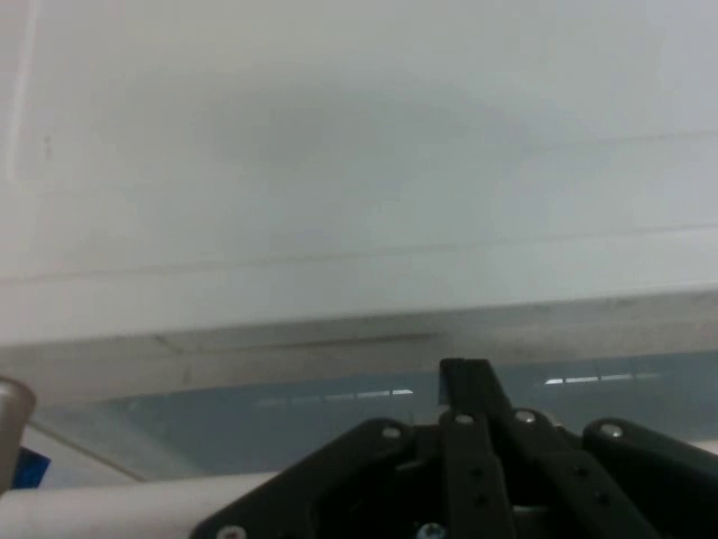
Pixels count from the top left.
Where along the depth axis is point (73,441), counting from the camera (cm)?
30.8 centimeters

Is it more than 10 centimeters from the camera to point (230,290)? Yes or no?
Yes

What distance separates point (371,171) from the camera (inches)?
9.0 inches

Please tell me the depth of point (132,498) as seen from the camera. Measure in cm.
20.3 centimeters

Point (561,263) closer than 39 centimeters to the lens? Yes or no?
Yes

